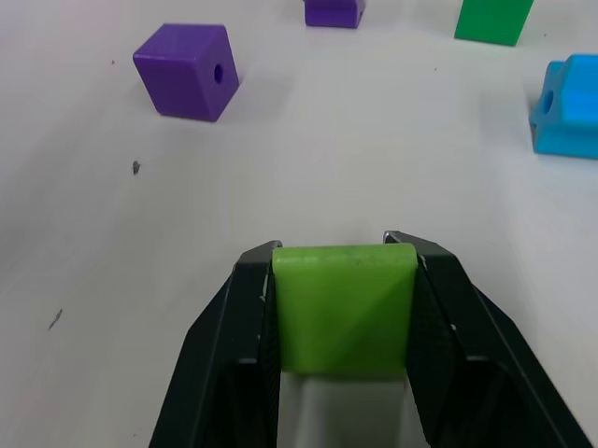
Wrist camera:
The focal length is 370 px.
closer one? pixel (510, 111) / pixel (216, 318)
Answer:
Pixel (216, 318).
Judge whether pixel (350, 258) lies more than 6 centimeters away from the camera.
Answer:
Yes.
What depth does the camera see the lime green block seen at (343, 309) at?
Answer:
7.6 centimeters.
